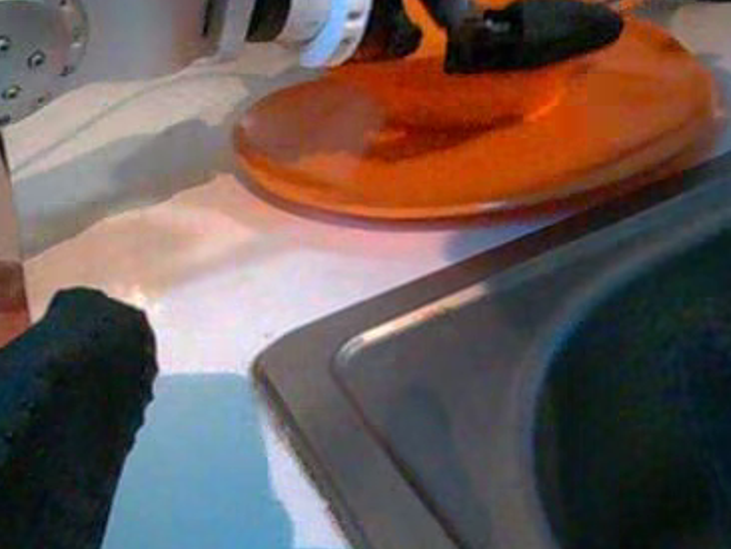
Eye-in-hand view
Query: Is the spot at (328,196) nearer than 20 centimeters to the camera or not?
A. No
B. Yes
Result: A
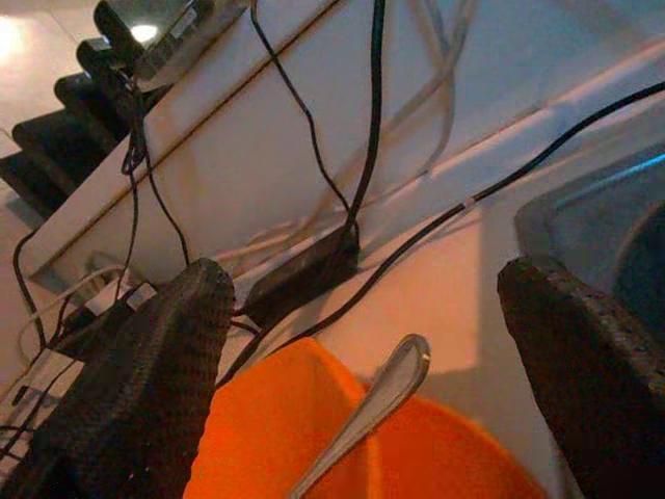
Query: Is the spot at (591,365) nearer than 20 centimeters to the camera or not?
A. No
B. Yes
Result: B
